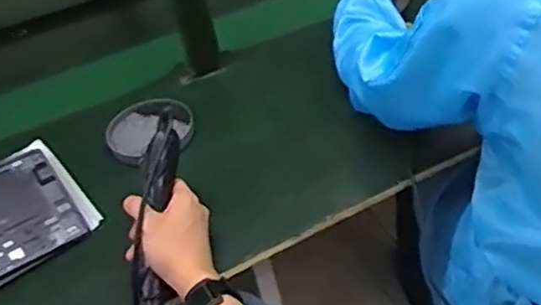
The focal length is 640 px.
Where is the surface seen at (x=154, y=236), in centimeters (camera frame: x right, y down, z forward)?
(-11.6, 8.5, 68.9)

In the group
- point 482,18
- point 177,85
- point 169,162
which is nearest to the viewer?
point 482,18

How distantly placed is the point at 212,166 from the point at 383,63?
25.6 centimetres

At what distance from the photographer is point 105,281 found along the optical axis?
0.74 m

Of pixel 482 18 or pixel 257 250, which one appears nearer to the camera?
pixel 482 18

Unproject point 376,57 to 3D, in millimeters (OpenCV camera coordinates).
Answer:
(134, -120, 788)

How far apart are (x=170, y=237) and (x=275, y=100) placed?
0.32 m

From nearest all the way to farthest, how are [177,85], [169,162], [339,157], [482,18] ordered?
1. [482,18]
2. [169,162]
3. [339,157]
4. [177,85]

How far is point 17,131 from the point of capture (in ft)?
3.23

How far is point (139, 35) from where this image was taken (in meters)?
1.23

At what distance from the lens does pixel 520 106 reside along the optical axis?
23.60 inches

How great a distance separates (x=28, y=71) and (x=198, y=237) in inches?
26.26

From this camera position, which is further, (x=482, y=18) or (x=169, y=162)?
(x=169, y=162)

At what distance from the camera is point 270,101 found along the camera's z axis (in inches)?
36.81

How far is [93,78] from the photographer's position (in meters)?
1.04

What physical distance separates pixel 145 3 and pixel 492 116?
80.4 centimetres

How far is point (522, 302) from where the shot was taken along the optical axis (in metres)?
0.81

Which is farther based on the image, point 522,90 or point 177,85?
point 177,85

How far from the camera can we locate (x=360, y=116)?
0.89 metres

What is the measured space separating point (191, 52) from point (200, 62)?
2.0 centimetres

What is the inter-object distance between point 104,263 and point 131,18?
617mm

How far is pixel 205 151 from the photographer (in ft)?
2.85

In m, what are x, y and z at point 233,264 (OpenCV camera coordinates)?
(-0.039, 0.124, 0.743)
